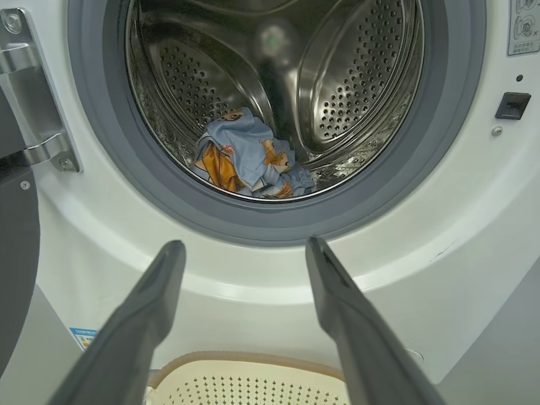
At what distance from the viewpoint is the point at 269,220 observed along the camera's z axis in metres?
0.341

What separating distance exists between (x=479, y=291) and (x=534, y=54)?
0.245 metres

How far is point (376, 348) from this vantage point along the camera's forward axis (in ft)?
0.214

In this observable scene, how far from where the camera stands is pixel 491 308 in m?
0.359

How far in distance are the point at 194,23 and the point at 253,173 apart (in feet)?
1.019

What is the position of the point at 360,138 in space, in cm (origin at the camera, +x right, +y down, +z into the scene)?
(16.5, -11.8, 56.4)

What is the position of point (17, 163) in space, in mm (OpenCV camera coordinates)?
(-195, -30, 217)

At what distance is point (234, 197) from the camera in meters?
0.384

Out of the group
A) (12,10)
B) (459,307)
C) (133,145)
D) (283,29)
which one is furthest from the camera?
(283,29)

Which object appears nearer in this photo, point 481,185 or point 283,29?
point 481,185

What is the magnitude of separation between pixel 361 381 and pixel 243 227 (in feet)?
0.884

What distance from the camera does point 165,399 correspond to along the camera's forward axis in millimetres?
381

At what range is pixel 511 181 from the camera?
265 millimetres

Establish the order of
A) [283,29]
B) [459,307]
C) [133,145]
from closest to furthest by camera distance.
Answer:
[133,145], [459,307], [283,29]

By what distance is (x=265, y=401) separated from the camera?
0.438 m

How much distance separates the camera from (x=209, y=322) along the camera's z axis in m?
0.393

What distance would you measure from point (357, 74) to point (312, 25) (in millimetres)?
109

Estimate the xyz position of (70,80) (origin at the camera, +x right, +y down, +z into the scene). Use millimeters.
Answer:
(-158, -97, 225)

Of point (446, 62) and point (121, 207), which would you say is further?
point (121, 207)

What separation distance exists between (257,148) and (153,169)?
0.465ft

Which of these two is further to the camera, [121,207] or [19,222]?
[121,207]

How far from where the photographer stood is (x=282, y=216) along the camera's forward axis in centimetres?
34.2

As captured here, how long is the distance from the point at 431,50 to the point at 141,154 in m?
0.259
